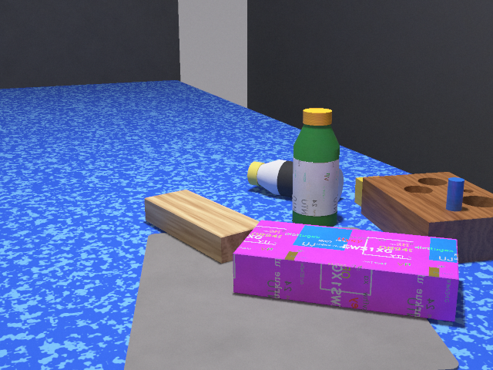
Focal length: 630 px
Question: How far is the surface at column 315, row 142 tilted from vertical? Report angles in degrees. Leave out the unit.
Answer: 25

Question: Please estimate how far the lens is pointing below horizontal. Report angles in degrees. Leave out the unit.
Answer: 16

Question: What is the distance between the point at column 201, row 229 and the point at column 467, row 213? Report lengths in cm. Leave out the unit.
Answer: 25

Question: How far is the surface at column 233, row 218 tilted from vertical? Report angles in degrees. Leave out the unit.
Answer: 90

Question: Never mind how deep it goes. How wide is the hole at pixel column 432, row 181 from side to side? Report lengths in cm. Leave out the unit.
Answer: 3

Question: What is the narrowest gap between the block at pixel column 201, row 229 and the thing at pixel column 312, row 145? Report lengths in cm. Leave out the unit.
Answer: 7

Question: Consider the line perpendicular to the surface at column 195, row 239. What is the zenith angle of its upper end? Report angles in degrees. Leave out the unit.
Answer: 90

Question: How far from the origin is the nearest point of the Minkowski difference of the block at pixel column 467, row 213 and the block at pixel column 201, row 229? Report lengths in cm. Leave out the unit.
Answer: 13

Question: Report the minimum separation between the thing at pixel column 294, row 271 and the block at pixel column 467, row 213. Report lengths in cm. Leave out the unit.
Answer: 2

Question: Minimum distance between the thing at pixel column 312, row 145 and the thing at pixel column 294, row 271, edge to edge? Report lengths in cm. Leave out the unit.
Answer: 9

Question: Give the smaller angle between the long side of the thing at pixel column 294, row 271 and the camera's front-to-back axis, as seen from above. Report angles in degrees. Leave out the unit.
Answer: 73

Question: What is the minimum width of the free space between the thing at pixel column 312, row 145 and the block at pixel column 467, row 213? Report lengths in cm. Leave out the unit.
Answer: 4

